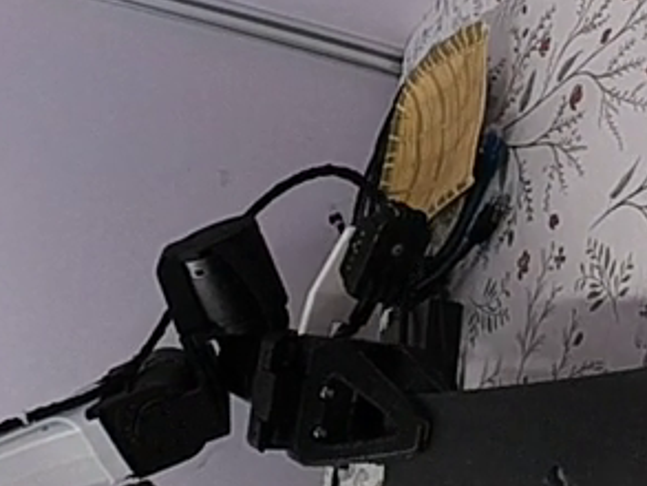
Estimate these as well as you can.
Operator: Find the depth of the spot at pixel x=645, y=166.
a) 4.5in
b) 7.7in
c) 2.6in
d) 13.2in
Robot: d) 13.2in
Operator: Quick sanity check: the spot at pixel x=250, y=173 more than 20in out from the camera?
a) No
b) Yes
Robot: b) Yes
Operator: I'm trying to figure out if the spot at pixel x=270, y=367 or the spot at pixel x=561, y=418 is closer to the camera. Which?
a) the spot at pixel x=561, y=418
b) the spot at pixel x=270, y=367
Robot: a) the spot at pixel x=561, y=418
Operator: Compare the depth of the spot at pixel x=155, y=102 and the spot at pixel x=104, y=403; which is closer to the camera?
a) the spot at pixel x=104, y=403
b) the spot at pixel x=155, y=102
Robot: a) the spot at pixel x=104, y=403
Operator: What's the z-distance of the spot at pixel x=517, y=102 from the camera?
a) 11.6in
b) 20.1in
Robot: b) 20.1in
